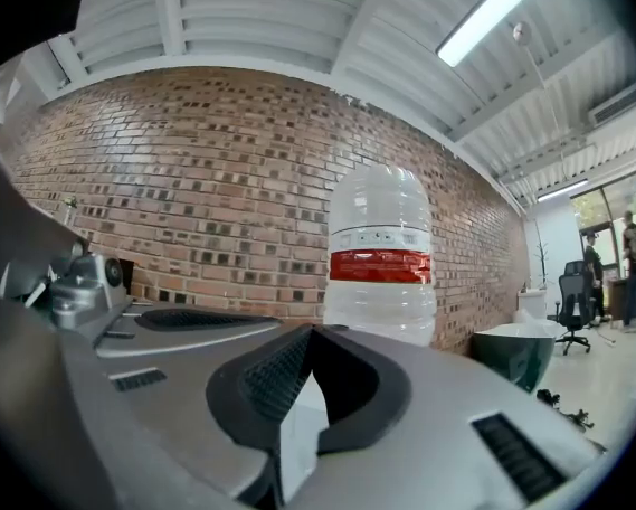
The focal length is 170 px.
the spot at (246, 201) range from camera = 651 millimeters
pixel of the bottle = (380, 271)
